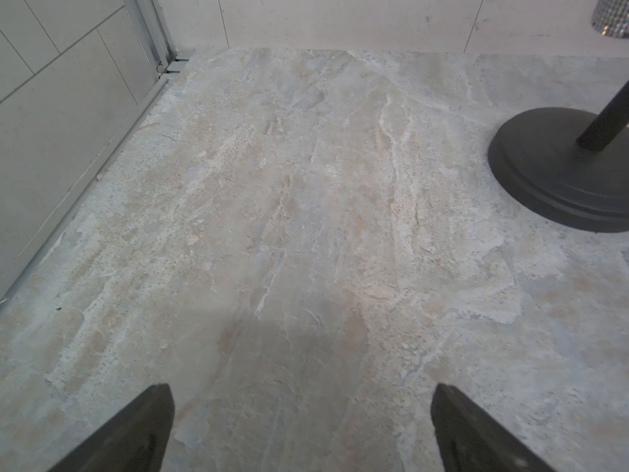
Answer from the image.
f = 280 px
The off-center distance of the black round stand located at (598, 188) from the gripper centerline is 7 inches to the right.
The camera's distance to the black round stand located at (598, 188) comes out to 7 inches.
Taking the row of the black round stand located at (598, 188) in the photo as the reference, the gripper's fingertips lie below it.
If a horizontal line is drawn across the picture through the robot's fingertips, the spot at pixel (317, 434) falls below it.
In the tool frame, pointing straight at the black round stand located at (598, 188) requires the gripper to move up.
